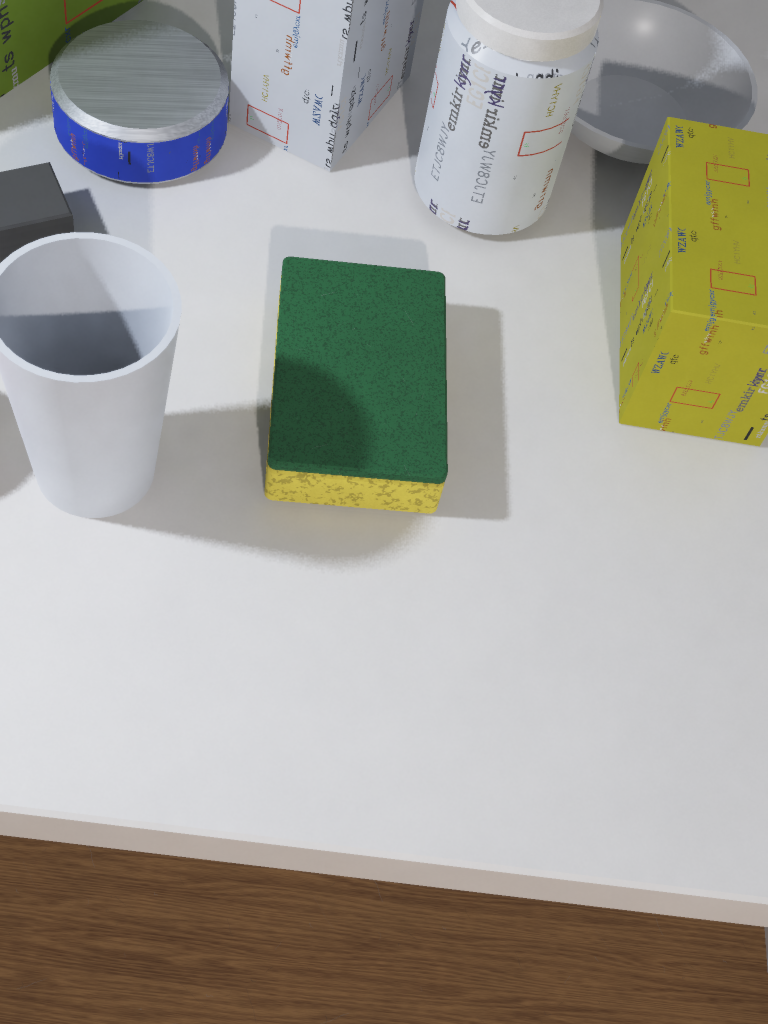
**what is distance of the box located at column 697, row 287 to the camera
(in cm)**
Approx. 57.3 centimeters.

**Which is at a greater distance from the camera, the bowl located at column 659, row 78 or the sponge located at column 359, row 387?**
The bowl.

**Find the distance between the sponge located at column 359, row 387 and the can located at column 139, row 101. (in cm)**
Approx. 18.8 centimeters.

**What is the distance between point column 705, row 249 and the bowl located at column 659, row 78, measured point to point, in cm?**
Approx. 21.2 centimeters.

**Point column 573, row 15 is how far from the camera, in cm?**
Approx. 59.0 centimeters.

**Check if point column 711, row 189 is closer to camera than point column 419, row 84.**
Yes.

